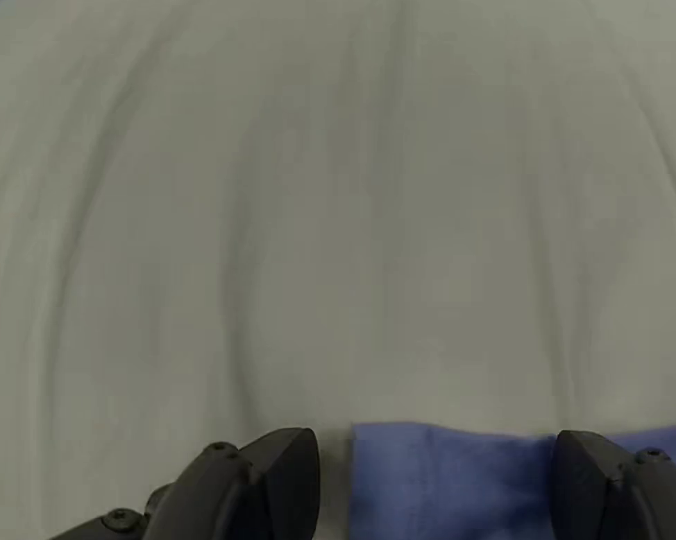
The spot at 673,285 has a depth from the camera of 10.0 cm.
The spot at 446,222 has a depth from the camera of 12.6 cm.
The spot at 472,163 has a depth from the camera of 13.2 cm.
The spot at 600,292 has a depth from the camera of 10.6 cm.
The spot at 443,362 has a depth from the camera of 11.0 cm.
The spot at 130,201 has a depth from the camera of 15.8 cm.
